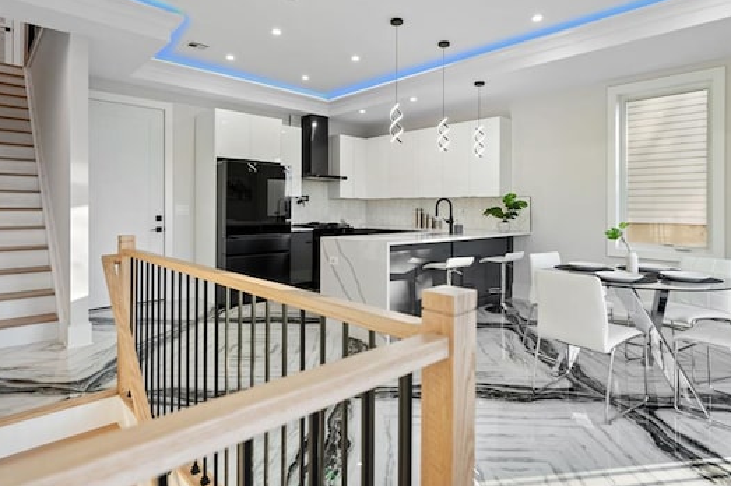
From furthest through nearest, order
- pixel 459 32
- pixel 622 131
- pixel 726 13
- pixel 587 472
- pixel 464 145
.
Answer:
pixel 464 145 > pixel 622 131 > pixel 459 32 > pixel 726 13 > pixel 587 472

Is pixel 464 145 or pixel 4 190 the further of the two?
pixel 464 145

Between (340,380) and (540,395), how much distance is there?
99.8 inches

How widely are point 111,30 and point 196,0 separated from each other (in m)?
0.71

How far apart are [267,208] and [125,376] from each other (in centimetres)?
308

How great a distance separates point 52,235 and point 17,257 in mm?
325

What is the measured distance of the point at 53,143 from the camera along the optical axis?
4.20 meters

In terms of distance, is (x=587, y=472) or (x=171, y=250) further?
(x=171, y=250)

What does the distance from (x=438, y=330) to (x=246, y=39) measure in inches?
161

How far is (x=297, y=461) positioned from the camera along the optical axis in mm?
2175

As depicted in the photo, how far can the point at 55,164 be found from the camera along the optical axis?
416cm

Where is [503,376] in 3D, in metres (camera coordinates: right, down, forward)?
(0.97, 0.94, 3.15)

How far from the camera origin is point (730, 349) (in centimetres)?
247

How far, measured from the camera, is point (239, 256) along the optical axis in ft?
17.3

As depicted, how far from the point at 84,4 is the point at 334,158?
153 inches

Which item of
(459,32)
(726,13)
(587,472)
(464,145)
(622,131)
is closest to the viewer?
(587,472)

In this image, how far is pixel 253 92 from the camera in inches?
218

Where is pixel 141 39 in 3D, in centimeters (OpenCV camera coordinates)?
(-185, -169, 361)

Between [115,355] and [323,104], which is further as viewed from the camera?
[323,104]

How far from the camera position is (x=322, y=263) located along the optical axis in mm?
4345

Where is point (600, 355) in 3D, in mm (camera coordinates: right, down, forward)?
(1901, 906, 3605)

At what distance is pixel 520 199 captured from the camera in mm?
5535

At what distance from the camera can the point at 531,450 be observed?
2227 millimetres
